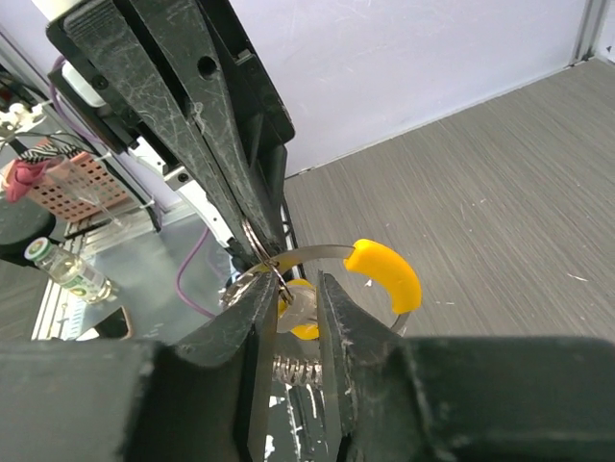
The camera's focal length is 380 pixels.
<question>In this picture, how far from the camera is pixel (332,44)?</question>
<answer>70.7 centimetres</answer>
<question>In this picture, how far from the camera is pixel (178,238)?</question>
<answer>83.3 centimetres</answer>
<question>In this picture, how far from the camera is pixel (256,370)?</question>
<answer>9.5 centimetres</answer>
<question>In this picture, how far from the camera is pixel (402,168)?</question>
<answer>75.0 centimetres</answer>
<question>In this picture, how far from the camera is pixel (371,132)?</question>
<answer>86.5 centimetres</answer>
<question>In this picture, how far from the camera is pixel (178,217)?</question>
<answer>87.4 centimetres</answer>
